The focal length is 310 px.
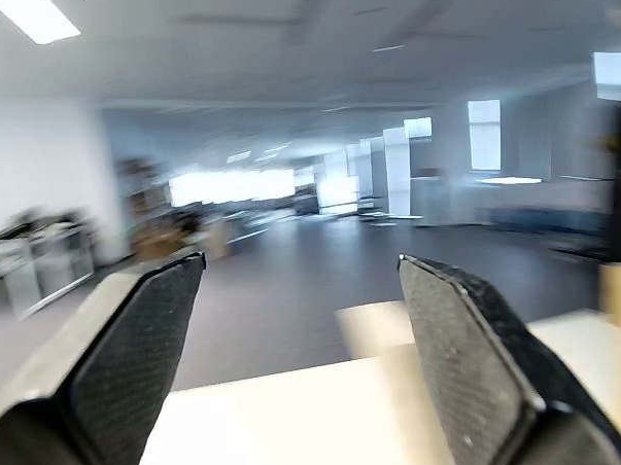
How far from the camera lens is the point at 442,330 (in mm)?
70

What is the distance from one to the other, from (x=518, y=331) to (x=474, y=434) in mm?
21

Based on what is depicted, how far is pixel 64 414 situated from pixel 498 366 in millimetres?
72

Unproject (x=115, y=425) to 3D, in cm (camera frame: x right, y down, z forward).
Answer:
(-3.7, 3.7, 5.7)

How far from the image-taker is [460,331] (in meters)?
0.063

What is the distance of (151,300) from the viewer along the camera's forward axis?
6.9cm

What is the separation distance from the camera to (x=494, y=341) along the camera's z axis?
0.055 m

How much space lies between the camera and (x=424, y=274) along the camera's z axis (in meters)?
0.081

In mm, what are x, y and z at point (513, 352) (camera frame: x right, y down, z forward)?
(35, 20, 52)

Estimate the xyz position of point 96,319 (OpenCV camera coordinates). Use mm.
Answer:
(-41, 17, 59)

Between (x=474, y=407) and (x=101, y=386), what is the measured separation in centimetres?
6.9

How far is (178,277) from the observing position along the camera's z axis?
0.267 feet

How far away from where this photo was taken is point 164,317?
0.074 m

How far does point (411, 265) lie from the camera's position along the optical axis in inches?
3.55

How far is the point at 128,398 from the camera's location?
0.199 feet
